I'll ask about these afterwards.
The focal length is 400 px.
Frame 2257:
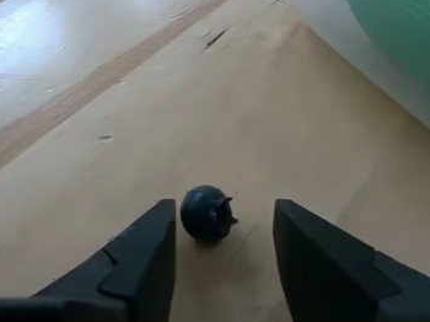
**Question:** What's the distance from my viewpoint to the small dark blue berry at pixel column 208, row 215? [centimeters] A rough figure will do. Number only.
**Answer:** 11

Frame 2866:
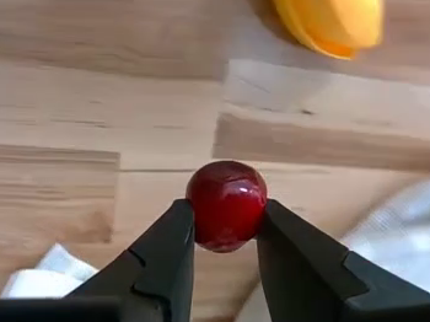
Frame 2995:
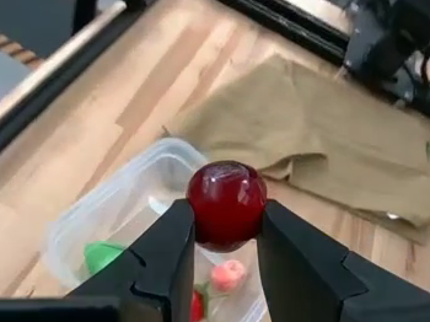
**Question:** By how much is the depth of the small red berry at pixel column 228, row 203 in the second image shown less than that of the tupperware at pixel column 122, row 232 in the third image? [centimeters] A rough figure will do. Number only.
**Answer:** 29

